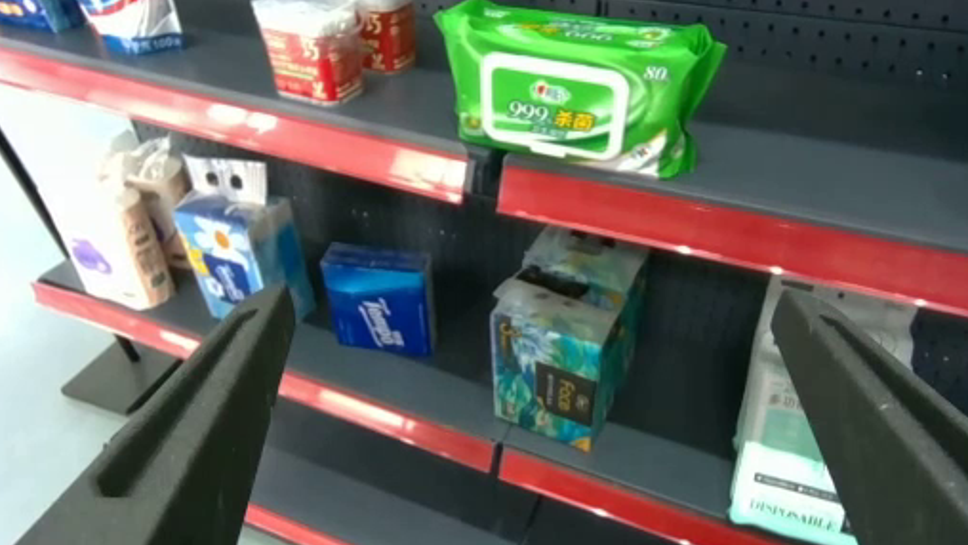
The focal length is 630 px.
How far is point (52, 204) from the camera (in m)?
0.871
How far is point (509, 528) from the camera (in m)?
1.073
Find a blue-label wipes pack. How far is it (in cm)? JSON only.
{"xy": [124, 18], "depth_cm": 66.2}
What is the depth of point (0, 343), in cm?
151.8
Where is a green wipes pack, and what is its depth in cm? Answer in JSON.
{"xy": [582, 86], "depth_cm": 45.4}
